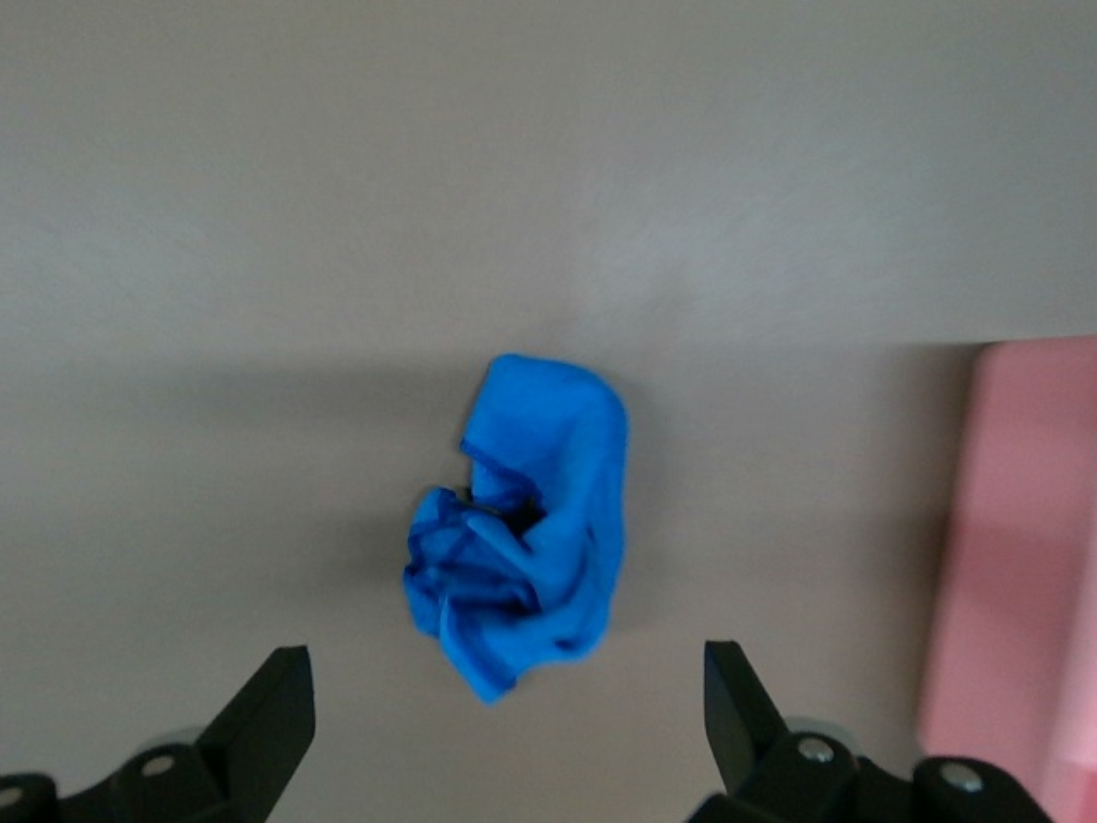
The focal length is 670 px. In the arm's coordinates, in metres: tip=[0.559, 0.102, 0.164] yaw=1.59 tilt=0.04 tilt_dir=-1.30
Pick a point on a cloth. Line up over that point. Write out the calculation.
Cloth: pixel (511, 570)
Going straight down, the gripper lands at: (536, 512)
Offset right in the picture ≈ -0.011 m
Offset up in the picture ≈ -0.025 m
Picture right, in the arm's axes = (cos(yaw), sin(yaw)) = (cos(1.59), sin(1.59)) = (-0.019, 1.000)
Picture up, in the arm's axes = (-sin(yaw), cos(yaw)) = (-1.000, -0.019)
Move = offset right × picture right + offset up × picture up = -0.011 × (-0.019, 1.000) + (-0.025) × (-1.000, -0.019) = (0.025, -0.011) m
Goal = tip + move = (0.559, 0.102) + (0.025, -0.011) = (0.584, 0.091) m
Length of the move = √(0.025² + (-0.011)²) = 0.027 m
Lined up before the move (within 0.02 m)? 0.027 ≥ 0.02, so no
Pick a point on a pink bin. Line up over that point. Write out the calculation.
Pink bin: pixel (1012, 672)
Going straight down, the gripper lands at: (536, 512)
Offset right in the picture ≈ 0.200 m
Offset up in the picture ≈ -0.066 m
Picture right, in the arm's axes = (cos(yaw), sin(yaw)) = (cos(1.59), sin(1.59)) = (-0.019, 1.000)
Picture up, in the arm's axes = (-sin(yaw), cos(yaw)) = (-1.000, -0.019)
Move = offset right × picture right + offset up × picture up = 0.200 × (-0.019, 1.000) + (-0.066) × (-1.000, -0.019) = (0.062, 0.201) m
Goal = tip + move = (0.559, 0.102) + (0.062, 0.201) = (0.621, 0.303) m
Length of the move = √(0.062² + 0.201²) = 0.210 m
Lined up before the move (within 0.02 m)? 0.210 ≥ 0.02, so no
